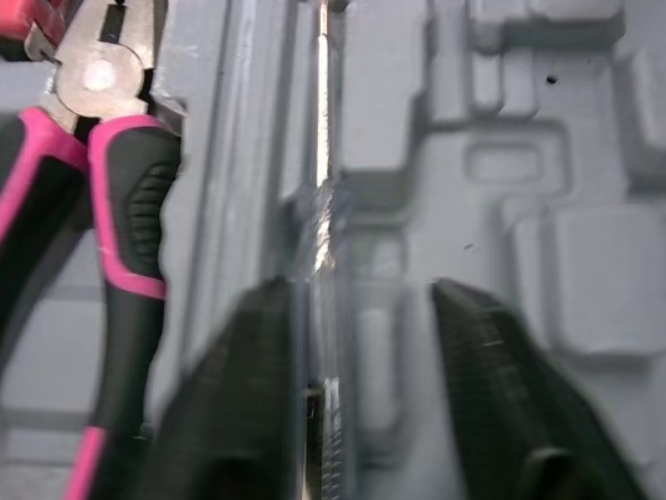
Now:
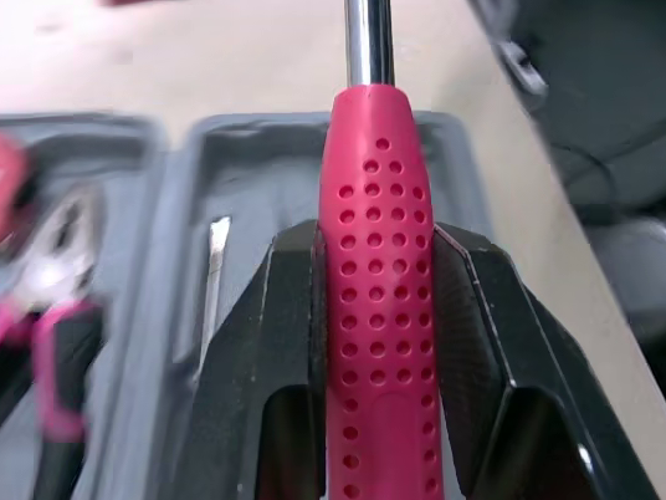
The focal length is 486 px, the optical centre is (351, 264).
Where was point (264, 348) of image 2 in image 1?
on the gripper
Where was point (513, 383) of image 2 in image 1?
on the gripper
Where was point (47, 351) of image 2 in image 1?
[105, 181]
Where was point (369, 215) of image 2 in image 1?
out of view
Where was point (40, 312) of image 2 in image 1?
[89, 126]
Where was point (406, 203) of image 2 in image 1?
moved
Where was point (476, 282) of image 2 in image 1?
on the gripper
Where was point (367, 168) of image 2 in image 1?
out of view
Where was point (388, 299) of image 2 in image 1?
moved
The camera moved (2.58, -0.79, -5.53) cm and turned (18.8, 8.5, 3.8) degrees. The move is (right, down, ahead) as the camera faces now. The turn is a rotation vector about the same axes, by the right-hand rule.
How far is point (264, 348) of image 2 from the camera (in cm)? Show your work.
Match in image 1: it moves with the camera, so can't triangulate
Depth ≈ 5.9 cm
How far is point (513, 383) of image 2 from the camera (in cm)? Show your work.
Match in image 1: it moves with the camera, so can't triangulate
Depth ≈ 5.6 cm
